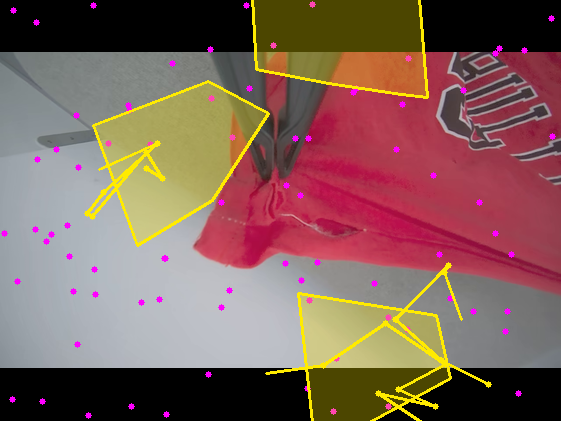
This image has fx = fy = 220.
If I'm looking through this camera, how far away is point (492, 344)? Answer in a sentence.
I'd estimate 38.5 centimeters.
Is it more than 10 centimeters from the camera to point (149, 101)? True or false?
true
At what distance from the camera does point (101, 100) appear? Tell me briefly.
Around 30.1 centimeters.
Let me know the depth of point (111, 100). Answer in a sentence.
I'd estimate 29.6 centimeters.
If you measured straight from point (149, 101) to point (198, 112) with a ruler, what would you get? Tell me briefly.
approx 7.3 centimeters
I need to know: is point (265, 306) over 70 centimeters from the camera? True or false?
false
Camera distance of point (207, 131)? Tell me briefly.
Maybe 28.7 centimeters.
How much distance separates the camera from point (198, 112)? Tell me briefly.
About 27.8 centimeters.
